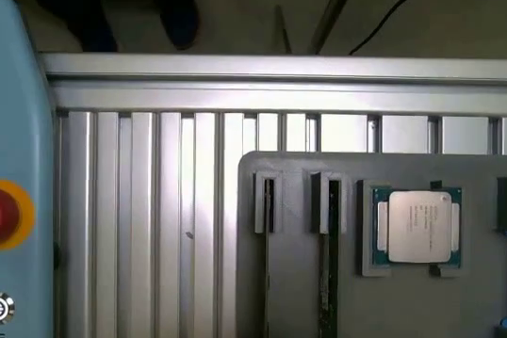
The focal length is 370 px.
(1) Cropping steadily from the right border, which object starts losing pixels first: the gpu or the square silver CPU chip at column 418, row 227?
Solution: The square silver CPU chip.
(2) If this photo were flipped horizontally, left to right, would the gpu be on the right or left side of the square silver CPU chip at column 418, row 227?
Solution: Right.
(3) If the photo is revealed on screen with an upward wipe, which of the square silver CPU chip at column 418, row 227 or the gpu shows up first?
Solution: The gpu.
